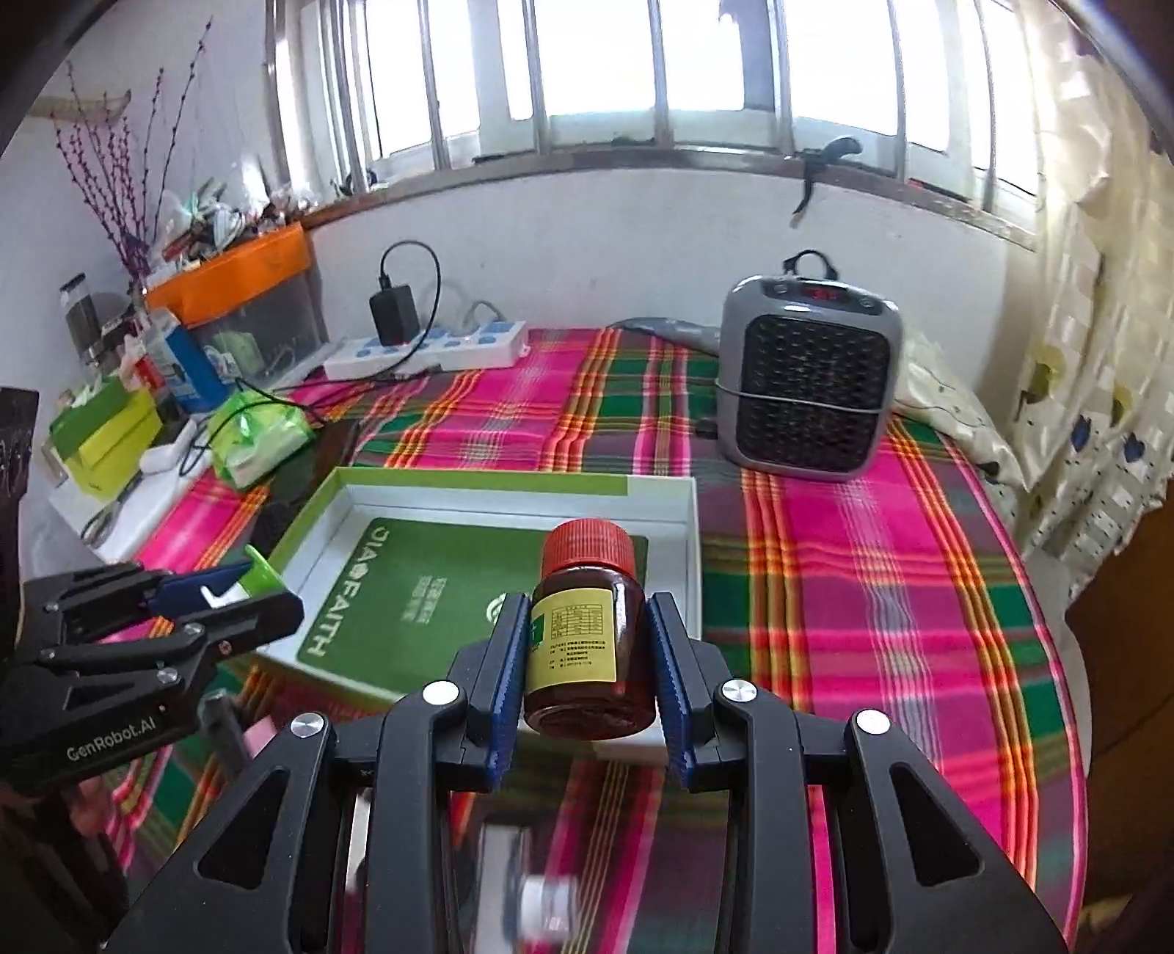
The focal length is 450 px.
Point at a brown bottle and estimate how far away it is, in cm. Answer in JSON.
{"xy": [588, 667], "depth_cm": 9.3}
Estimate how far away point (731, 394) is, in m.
0.267
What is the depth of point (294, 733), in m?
0.060
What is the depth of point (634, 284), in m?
0.491
